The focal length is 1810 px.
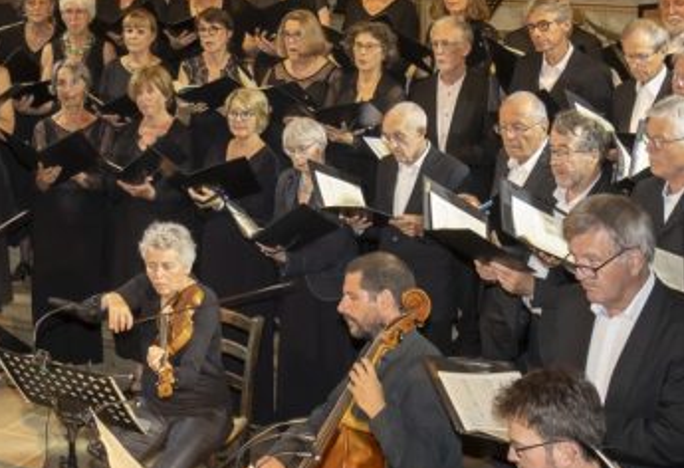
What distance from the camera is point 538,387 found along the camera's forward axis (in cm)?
410

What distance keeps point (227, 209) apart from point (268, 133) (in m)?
0.81

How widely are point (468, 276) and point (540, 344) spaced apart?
2110 millimetres

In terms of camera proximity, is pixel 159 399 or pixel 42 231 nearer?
pixel 159 399

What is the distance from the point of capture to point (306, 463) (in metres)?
5.20

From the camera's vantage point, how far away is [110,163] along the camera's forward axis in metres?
7.94

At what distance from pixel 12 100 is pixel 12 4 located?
239cm

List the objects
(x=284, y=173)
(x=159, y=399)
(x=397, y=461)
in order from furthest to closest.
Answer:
(x=284, y=173), (x=159, y=399), (x=397, y=461)

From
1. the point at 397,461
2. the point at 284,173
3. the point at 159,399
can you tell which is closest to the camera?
the point at 397,461

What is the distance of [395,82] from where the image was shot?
28.3ft

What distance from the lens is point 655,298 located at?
5342 mm

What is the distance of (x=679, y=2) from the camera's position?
29.5 ft

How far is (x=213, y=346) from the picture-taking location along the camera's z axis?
6321mm

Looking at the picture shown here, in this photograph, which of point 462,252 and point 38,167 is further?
point 38,167

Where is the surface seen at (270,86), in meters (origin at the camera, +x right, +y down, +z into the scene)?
(-0.34, -0.70, 8.52)

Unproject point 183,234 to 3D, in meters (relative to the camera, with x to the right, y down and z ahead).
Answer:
(-0.56, 0.00, 6.33)

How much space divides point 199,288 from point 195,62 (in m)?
3.07

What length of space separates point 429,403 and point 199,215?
322 cm

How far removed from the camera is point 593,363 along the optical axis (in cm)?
540

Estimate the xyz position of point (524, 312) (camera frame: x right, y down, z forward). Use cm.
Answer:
(72, 31, 720)

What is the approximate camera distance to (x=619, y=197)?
529 centimetres

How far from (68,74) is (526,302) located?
8.44ft

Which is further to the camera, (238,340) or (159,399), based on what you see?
(238,340)
